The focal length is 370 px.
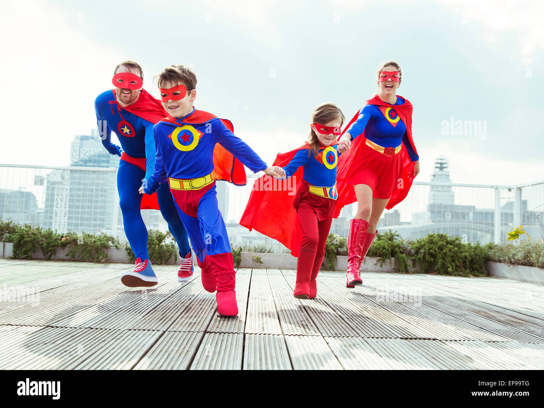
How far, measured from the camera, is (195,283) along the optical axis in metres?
3.66

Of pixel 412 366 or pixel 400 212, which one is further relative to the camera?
pixel 400 212

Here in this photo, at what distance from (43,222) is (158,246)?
2.33 meters

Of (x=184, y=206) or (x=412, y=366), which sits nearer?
(x=412, y=366)

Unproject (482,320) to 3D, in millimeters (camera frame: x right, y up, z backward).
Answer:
(1371, -757, -2410)

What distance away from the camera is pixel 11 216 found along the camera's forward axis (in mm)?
6643

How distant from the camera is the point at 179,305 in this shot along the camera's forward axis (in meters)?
2.50

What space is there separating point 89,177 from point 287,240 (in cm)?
507

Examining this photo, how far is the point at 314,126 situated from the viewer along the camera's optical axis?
2921mm

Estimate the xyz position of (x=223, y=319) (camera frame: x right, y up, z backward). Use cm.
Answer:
(-28, -66, -214)

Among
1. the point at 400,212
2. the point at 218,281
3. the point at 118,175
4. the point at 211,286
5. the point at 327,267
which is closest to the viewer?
the point at 218,281

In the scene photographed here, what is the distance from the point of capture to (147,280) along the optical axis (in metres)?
2.99

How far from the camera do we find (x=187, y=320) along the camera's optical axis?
2.07 metres

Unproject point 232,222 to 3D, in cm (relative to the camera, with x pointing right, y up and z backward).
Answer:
(-71, -33, -668)

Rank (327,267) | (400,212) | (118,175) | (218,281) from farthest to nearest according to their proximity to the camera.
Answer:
(400,212) → (327,267) → (118,175) → (218,281)

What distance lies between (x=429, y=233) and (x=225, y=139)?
528 cm

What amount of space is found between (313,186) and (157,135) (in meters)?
1.22

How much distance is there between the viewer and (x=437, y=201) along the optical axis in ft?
24.3

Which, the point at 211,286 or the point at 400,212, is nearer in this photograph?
the point at 211,286

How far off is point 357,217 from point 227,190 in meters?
3.43

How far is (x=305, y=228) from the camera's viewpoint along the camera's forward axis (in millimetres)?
2808

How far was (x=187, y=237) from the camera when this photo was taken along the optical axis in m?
3.68
